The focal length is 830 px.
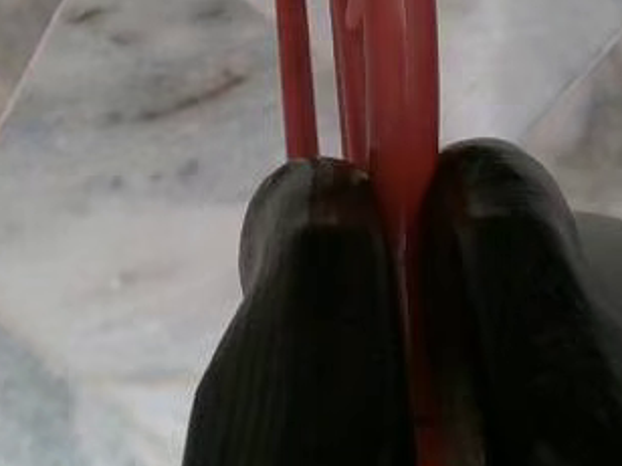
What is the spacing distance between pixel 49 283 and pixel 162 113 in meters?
0.160

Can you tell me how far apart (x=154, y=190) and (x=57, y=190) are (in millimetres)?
75

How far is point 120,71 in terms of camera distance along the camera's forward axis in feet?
2.035

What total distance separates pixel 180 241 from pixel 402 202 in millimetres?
567

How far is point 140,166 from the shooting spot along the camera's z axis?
2.076 ft

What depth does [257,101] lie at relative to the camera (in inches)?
24.41

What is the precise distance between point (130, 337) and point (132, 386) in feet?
0.127

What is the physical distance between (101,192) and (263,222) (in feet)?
1.890

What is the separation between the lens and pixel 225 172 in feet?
2.070

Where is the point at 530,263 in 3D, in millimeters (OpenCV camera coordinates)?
(19, 2, 70)

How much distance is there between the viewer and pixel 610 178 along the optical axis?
0.620m

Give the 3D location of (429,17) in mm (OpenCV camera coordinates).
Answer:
(13, -23, 86)

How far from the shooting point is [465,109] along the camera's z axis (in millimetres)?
615

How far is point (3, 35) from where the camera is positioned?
62.0cm

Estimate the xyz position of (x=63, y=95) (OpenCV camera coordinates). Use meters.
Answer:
(-0.189, -0.106, 0.626)

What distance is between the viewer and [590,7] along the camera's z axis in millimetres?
596

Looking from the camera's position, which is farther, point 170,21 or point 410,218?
point 170,21

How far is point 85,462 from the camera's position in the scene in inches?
26.69
